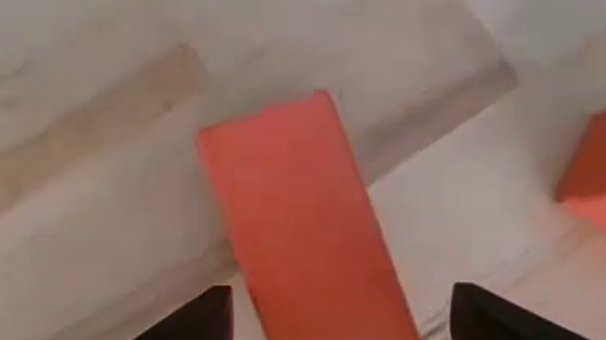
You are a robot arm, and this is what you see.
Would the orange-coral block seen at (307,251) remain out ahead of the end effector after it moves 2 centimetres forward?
nope
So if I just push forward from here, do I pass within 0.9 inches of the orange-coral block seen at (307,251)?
yep
